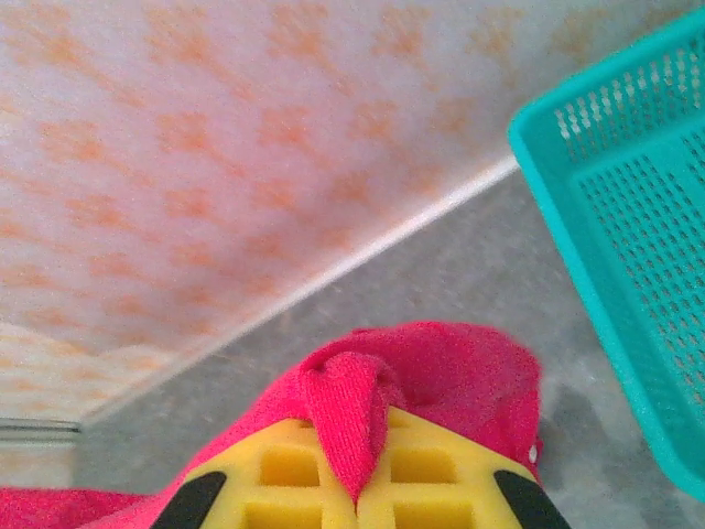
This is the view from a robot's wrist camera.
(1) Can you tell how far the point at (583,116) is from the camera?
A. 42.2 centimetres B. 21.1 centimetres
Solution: A
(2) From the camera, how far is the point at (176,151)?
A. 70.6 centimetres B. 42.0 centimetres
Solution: B
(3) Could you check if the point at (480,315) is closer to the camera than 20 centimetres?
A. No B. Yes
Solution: A
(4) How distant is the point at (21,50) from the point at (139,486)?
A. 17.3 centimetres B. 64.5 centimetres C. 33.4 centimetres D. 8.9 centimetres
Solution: B
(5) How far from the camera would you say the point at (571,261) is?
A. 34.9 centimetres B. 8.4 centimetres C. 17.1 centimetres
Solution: A
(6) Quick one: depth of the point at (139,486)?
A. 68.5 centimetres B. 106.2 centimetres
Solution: A
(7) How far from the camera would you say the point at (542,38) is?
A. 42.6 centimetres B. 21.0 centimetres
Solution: A
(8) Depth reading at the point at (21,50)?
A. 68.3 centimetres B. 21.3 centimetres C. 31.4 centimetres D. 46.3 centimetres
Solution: C
